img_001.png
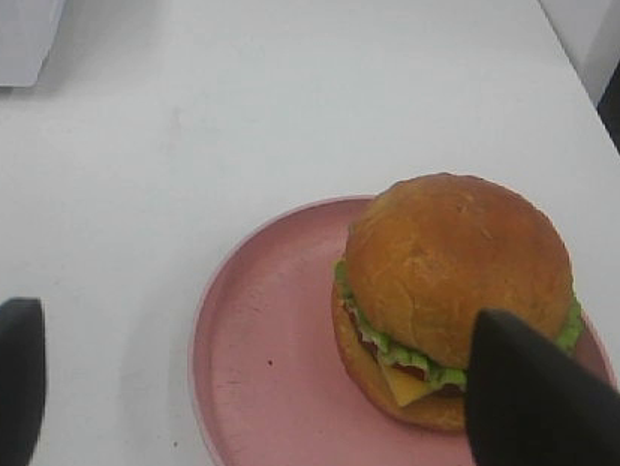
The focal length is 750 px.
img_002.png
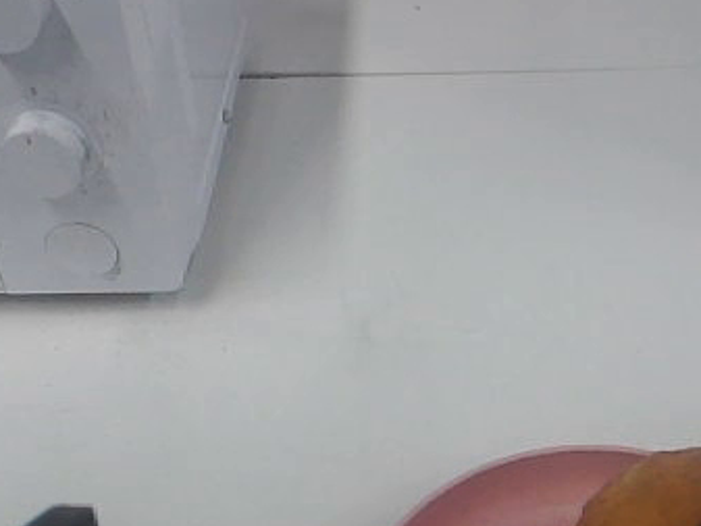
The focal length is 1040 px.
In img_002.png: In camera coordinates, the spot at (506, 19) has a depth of 28 inches.
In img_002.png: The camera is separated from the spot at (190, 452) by 18 inches.
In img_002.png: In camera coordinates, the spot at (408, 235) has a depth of 22 inches.
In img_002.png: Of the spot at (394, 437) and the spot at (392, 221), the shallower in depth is the spot at (394, 437).
